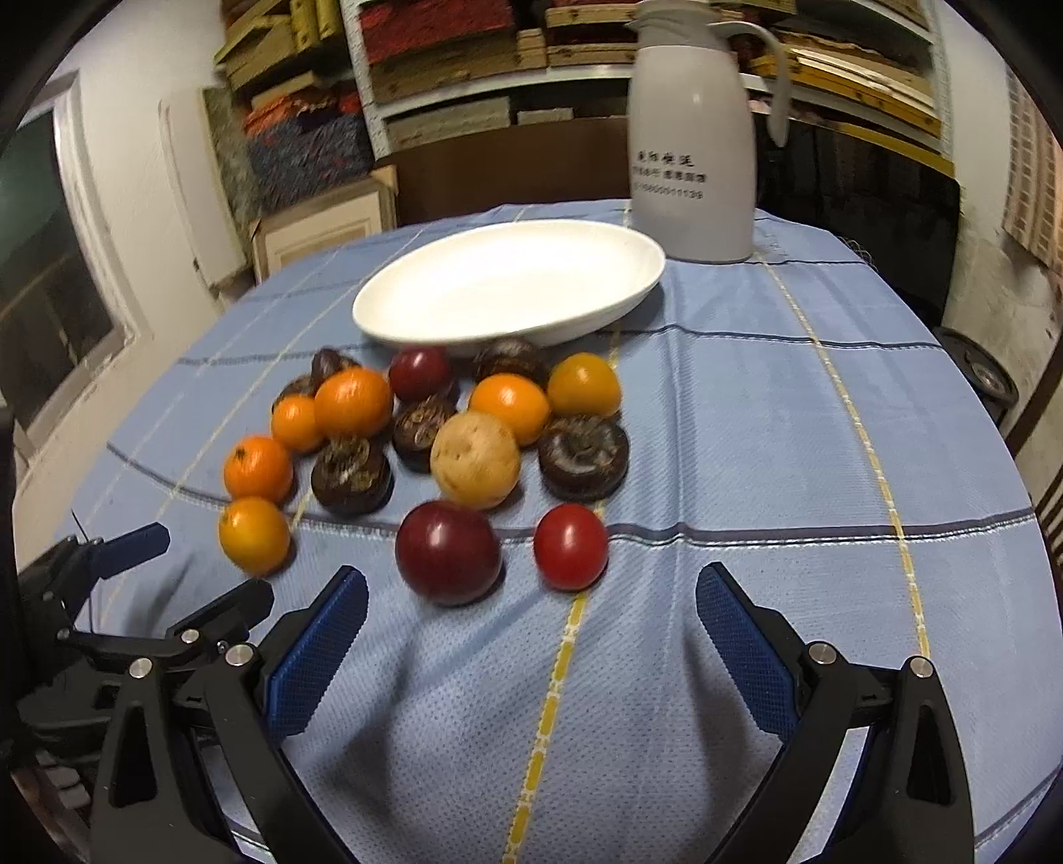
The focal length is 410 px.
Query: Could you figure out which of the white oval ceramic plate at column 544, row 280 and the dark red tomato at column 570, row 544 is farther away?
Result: The white oval ceramic plate is the farther one.
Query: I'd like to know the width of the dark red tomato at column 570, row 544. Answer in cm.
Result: Approximately 2.7 centimetres.
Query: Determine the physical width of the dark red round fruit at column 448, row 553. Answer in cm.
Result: 3.9 centimetres wide.
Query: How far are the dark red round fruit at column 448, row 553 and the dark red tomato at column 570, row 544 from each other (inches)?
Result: Close to 1.7 inches.
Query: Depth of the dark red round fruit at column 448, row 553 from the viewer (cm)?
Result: The dark red round fruit at column 448, row 553 sits about 13.5 centimetres away.
